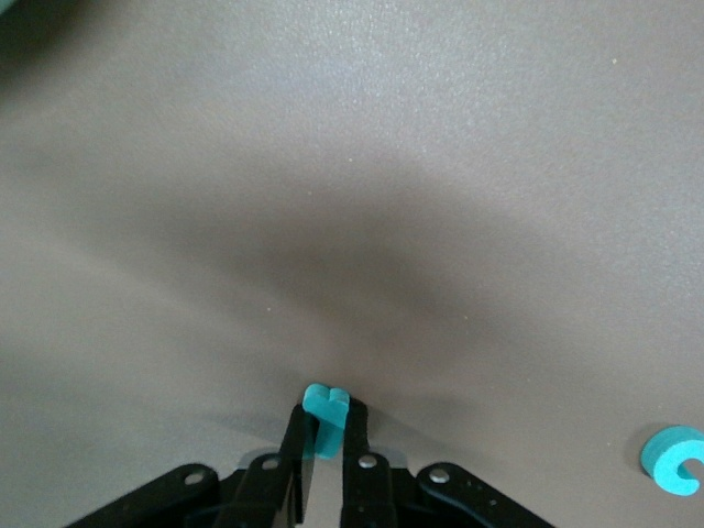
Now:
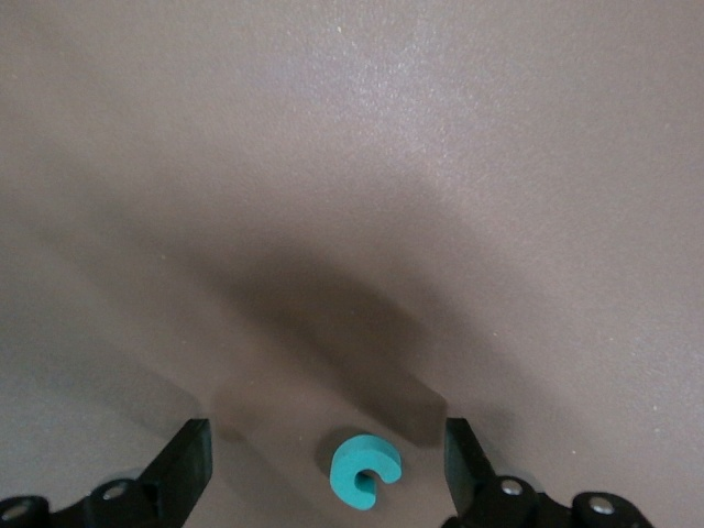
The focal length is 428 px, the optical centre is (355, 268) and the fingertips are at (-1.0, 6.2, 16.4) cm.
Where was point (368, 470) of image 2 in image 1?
[691, 459]
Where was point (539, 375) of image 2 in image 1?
out of view
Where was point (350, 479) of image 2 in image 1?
[673, 469]
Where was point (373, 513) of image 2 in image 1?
[696, 496]
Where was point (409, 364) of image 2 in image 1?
out of view
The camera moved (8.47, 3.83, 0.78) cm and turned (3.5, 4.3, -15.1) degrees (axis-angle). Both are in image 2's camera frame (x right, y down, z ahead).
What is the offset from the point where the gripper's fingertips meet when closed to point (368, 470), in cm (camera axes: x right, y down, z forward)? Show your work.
Same point in image 1: (691, 459)
Lens distortion: small
Corrected for the turn = (691, 459) rotated by (-3.5, -4.3, 15.1) degrees = (590, 557)
Shift in x = 590 − 368 = 222 px
Pixels from centre = 590 − 355 = 235 px
Depth = (focal length × move right − pixels from centre × move ahead) / shift = (428 × 8.47 − 235 × 0.78) / 222 = (3625.16 − 183.3) / 222 = 3441.86 / 222 = 15.5 cm
Right of the camera = (x − centre x) × depth / focal length = (368 − 355) × 15.5 / 428 = 0.5 cm
Down from the camera = (y − centre y) × depth / focal length = (470 − 268) × 15.5 / 428 = 7.3 cm
Offset = (right, down, depth) − fingertips = (0.5, 7.3, 15.5) − (-1.0, 6.2, 16.4) = (1.5, 1.1, -0.9) cm
Between the fingers? maybe
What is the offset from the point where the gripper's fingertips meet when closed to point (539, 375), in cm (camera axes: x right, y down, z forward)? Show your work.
Same point in image 1: out of view, so can't triangulate
Depth ≈ 14.5 cm
Right of the camera = (x − centre x) × depth / focal length = (539 − 355) × 14.5 / 428 = 6.2 cm
Down from the camera = (y − centre y) × depth / focal length = (375 − 268) × 14.5 / 428 = 3.6 cm
Offset = (right, down, depth) − fingertips = (6.2, 3.6, 14.5) − (-1.0, 6.2, 16.4) = (7.2, -2.6, -1.9) cm
Between the fingers? no
